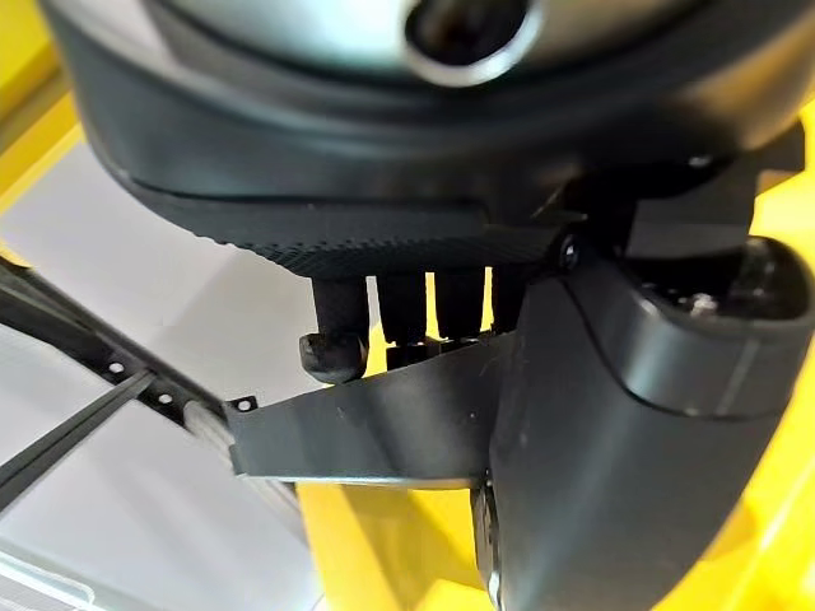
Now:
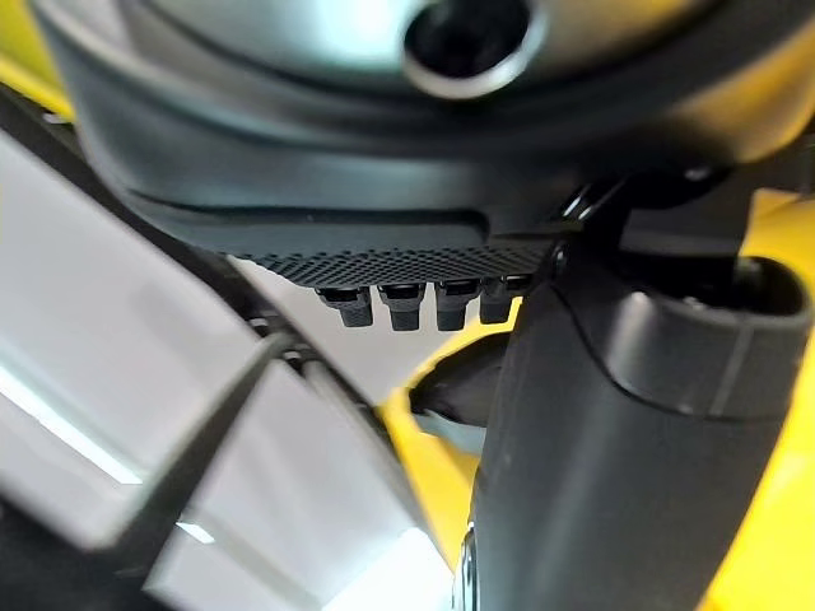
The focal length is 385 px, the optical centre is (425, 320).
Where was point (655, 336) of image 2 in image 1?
moved
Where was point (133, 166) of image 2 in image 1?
on the gripper
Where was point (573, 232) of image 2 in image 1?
on the gripper
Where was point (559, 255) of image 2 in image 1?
on the gripper
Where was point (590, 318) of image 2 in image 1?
on the gripper
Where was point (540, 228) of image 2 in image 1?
on the gripper
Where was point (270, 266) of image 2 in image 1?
on the gripper
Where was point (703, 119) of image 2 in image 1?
on the gripper
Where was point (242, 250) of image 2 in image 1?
on the gripper
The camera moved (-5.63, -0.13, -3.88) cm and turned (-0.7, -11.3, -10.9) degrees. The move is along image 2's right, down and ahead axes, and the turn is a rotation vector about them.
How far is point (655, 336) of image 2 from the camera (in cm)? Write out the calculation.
Match in image 1: it moved, so can't triangulate
Estimated depth: about 5.5 cm
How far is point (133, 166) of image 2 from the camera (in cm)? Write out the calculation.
Match in image 1: it moves with the camera, so can't triangulate
Estimated depth: about 5.5 cm
